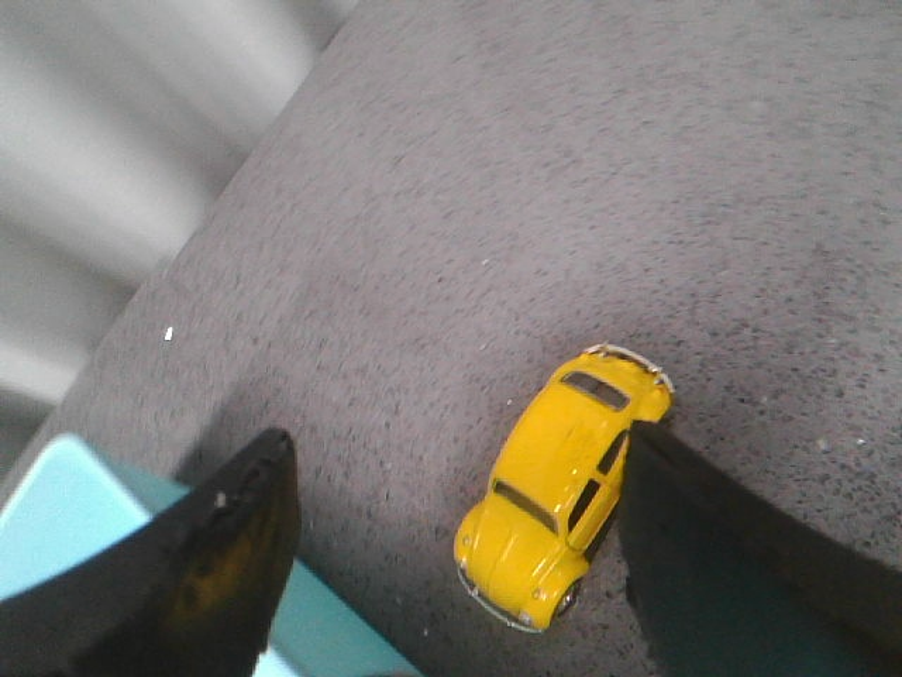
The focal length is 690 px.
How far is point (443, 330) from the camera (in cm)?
33.8
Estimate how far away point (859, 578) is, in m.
0.068
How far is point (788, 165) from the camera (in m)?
0.300
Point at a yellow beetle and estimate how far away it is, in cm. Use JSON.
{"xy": [555, 478], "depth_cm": 24.7}
